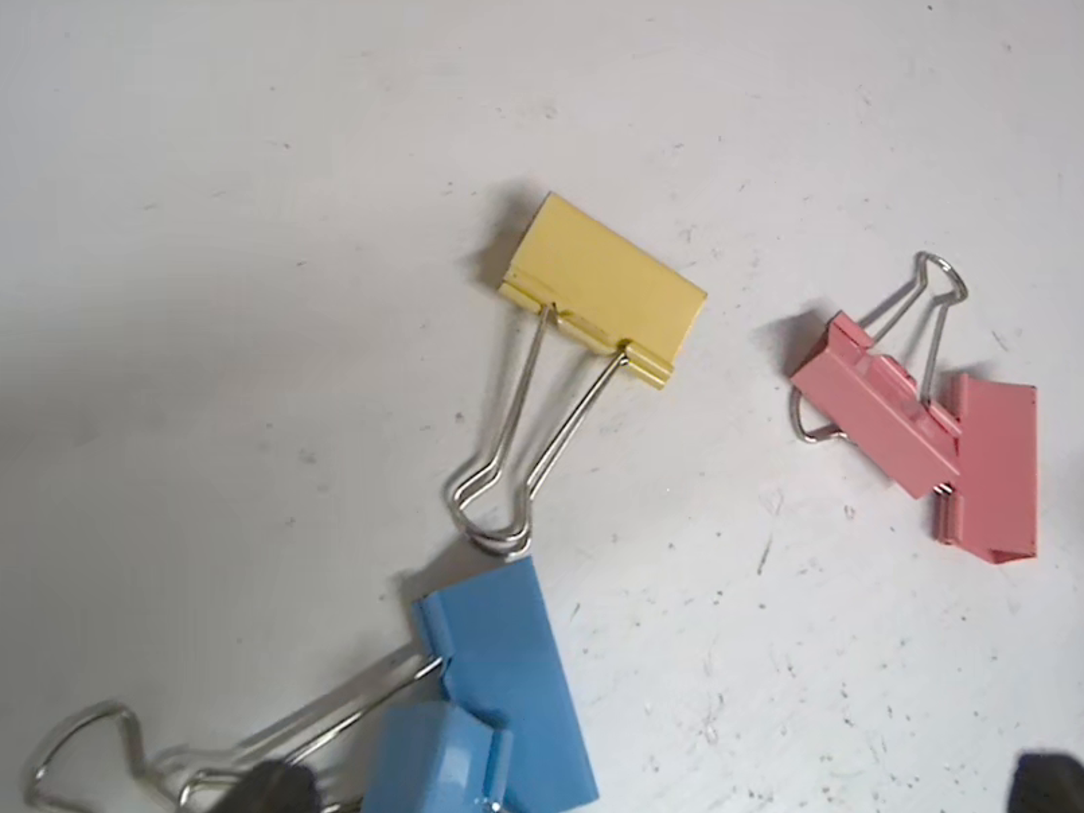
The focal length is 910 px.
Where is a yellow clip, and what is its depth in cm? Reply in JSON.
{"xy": [580, 271], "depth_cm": 23.9}
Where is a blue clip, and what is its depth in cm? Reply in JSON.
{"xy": [482, 623], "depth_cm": 20.4}
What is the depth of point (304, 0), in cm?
24.8
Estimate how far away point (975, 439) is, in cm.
28.5
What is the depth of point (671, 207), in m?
0.277
